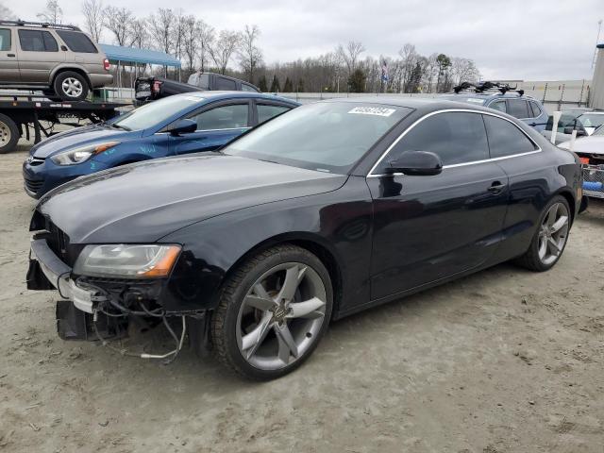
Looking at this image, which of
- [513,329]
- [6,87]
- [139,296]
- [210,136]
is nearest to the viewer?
[139,296]

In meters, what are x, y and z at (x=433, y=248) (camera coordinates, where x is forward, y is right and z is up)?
(3.29, 0.88, -0.15)

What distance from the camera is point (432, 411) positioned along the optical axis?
250 centimetres

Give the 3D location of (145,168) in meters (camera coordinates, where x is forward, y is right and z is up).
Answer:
(3.26, -1.03, 0.38)

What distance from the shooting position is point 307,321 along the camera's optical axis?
2824mm

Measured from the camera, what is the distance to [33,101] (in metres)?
10.1

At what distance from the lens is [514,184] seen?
383 cm

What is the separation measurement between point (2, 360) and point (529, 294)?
377cm

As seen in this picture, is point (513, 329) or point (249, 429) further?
point (513, 329)

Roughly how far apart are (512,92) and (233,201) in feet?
35.3

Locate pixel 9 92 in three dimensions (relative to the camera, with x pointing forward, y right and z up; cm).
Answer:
(1020, -605, 278)

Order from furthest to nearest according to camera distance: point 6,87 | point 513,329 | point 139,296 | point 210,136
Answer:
point 6,87, point 210,136, point 513,329, point 139,296

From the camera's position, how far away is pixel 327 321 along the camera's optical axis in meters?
2.86

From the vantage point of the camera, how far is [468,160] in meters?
3.61

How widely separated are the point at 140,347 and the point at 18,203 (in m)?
4.71

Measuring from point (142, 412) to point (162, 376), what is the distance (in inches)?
12.4

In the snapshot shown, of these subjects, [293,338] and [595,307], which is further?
[595,307]

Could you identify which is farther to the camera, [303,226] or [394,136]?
[394,136]

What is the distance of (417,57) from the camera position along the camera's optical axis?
67.2 meters

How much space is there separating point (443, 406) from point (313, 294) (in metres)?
0.88

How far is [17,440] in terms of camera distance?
2215 mm

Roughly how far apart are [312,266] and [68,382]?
1.44m

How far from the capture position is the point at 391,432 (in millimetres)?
2328
